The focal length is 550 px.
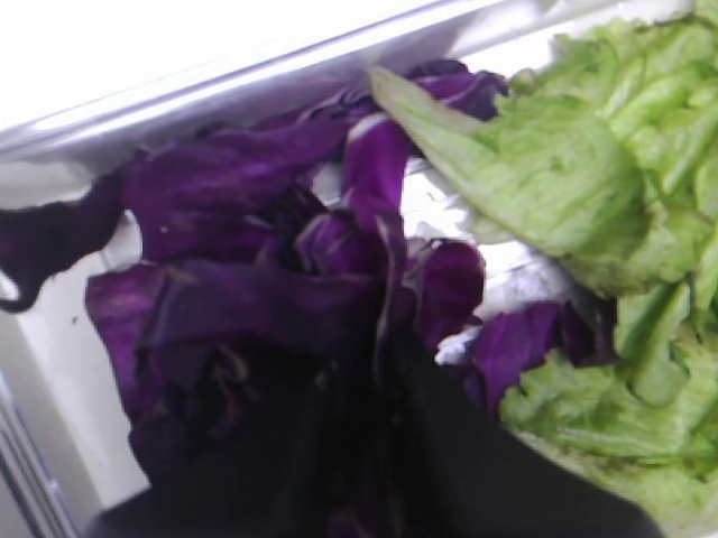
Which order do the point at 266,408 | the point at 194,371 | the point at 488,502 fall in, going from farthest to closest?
the point at 194,371 > the point at 266,408 > the point at 488,502

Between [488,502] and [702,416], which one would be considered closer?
[488,502]

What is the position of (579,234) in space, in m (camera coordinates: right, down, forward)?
(0.049, -0.002, 0.122)

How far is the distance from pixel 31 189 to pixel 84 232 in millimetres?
15

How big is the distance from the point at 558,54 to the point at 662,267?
0.05 metres

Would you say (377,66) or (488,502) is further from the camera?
(377,66)

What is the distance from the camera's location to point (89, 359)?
13.4 centimetres

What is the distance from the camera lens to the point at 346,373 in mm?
103

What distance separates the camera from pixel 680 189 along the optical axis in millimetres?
115

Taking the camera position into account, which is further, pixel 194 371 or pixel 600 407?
pixel 600 407

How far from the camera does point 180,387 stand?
0.11 metres

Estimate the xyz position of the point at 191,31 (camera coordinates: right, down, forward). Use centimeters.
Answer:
(-3.7, -4.7, 12.3)

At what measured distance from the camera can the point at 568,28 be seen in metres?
0.13

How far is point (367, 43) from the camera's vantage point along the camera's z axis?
102 mm

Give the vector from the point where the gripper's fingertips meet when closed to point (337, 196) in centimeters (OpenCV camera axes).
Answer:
(-0.6, -3.9, 0.8)

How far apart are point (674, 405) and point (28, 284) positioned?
14.2cm

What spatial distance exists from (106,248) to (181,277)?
0.119 ft

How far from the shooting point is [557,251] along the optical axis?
126 millimetres

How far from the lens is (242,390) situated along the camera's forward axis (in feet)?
0.35

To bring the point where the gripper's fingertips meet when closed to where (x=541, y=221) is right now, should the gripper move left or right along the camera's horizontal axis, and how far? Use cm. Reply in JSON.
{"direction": "right", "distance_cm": 3.9}

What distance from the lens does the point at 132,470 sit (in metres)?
0.14

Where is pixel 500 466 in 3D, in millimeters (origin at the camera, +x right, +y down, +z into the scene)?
(17, 27, 67)

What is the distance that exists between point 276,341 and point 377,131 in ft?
0.16

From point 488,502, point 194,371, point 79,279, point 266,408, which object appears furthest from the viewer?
point 79,279

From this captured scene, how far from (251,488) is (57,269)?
0.07m

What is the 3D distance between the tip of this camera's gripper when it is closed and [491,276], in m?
0.04

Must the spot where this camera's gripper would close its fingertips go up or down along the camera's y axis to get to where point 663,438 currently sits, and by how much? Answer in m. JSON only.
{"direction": "down", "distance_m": 0.018}
